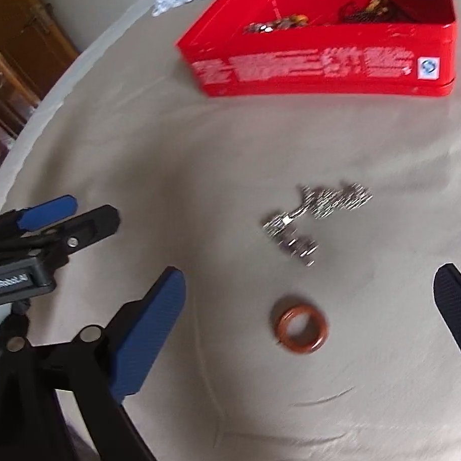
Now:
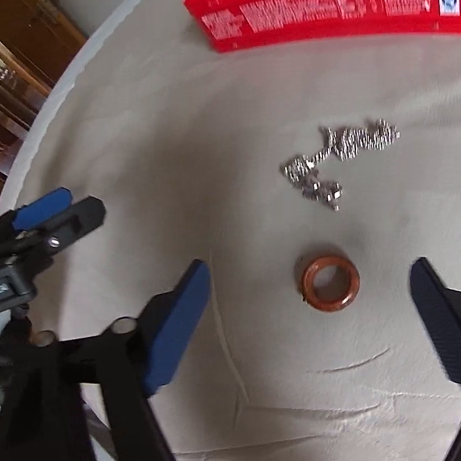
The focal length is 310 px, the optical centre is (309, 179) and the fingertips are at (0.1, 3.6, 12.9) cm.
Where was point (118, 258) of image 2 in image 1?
[101, 285]
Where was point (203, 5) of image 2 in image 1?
[194, 51]
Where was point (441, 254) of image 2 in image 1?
[403, 307]
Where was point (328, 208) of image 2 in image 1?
[301, 263]
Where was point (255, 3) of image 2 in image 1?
[245, 56]
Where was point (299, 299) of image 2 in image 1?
[274, 341]
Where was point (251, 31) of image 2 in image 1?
[239, 79]
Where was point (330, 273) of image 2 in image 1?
[303, 320]
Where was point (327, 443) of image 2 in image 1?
out of view
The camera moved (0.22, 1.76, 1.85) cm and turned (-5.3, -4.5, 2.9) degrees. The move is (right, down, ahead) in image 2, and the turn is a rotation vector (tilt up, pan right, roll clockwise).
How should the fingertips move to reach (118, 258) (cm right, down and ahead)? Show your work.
Same point in image 1: (101, 285)
Lens distortion: too large to triangulate
Depth ≈ 21.3 cm
Right of the camera ≈ -15.6 cm
Down from the camera ≈ 6.5 cm
From the fingertips = (right, down, depth) − fingertips = (-15.6, 6.5, 21.3) − (0.1, 3.6, 12.9) = (-15.7, 2.9, 8.4) cm
If I closed now, would that point be between the fingertips? no
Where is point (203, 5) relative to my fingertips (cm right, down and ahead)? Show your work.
Same point in image 1: (194, 51)
Lens distortion: too large to triangulate
Depth ≈ 23.1 cm
Right of the camera ≈ -9.3 cm
Down from the camera ≈ -15.3 cm
From the fingertips = (right, down, depth) − fingertips = (-9.3, -15.3, 23.1) − (0.1, 3.6, 12.9) = (-9.4, -18.9, 10.2) cm
If I closed now, would that point be between the fingertips? no
